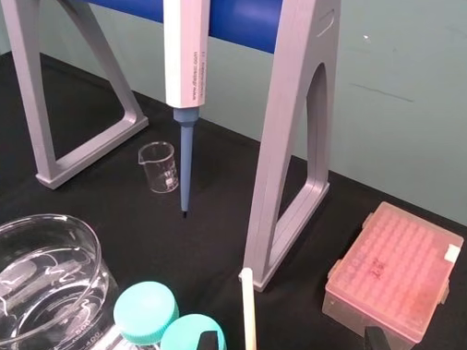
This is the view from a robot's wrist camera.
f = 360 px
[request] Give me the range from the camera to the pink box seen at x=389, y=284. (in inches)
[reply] It's roughly 11.9 inches from the lens.
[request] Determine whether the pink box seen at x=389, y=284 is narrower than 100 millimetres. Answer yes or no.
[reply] yes
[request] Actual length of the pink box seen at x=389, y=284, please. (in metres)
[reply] It comes to about 0.125 metres.
